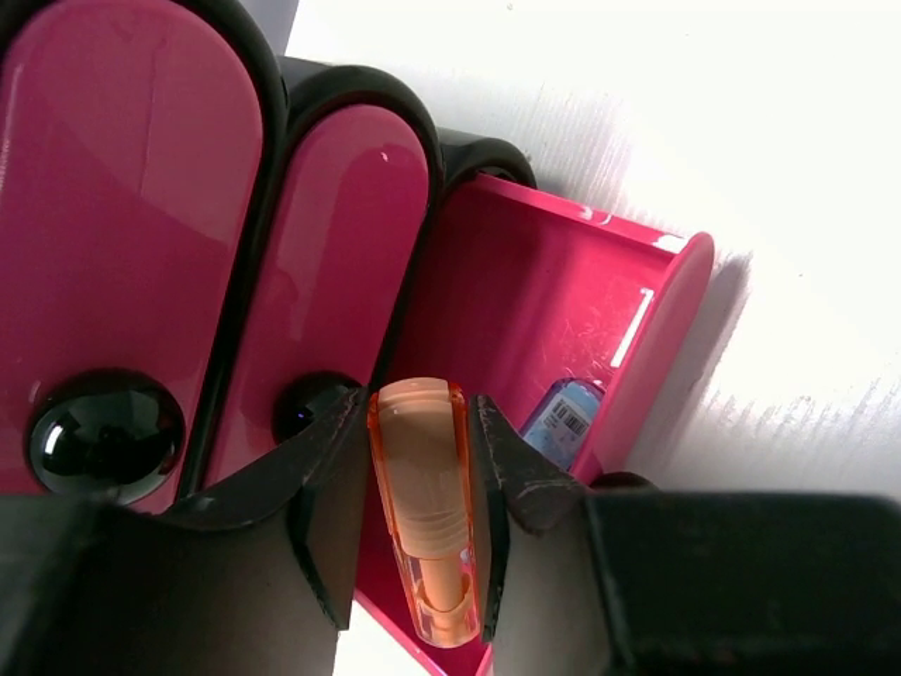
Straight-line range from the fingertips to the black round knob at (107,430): 73 mm.
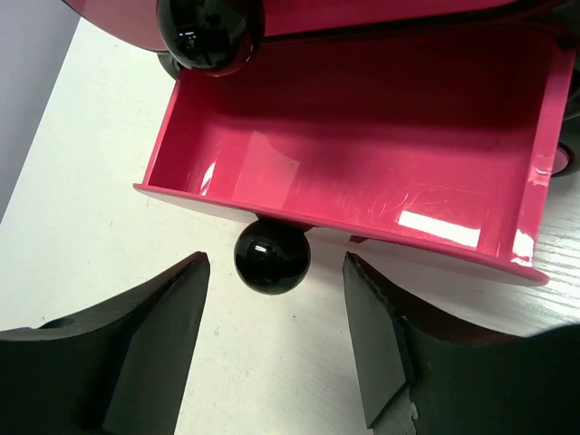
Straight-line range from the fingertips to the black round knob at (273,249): 18 mm.
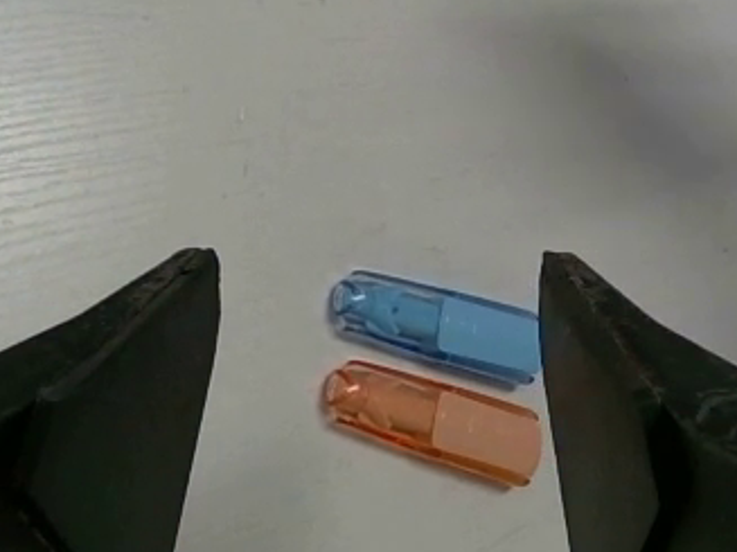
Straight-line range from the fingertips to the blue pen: 156 mm.
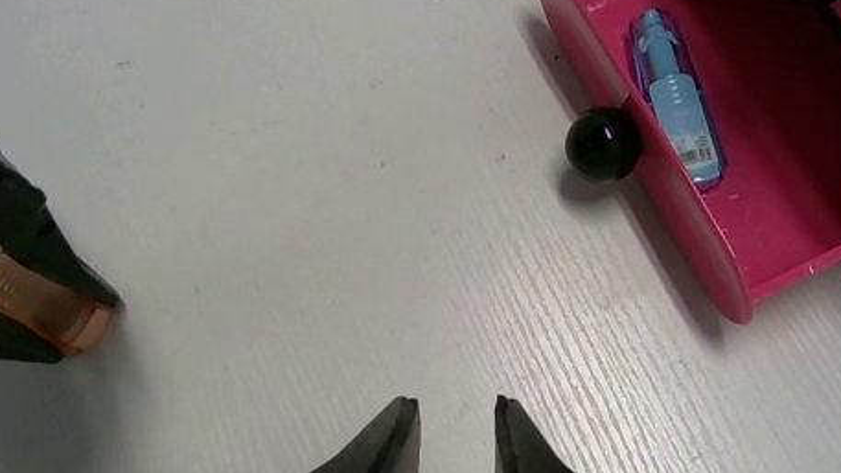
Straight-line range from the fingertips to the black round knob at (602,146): 168 mm.
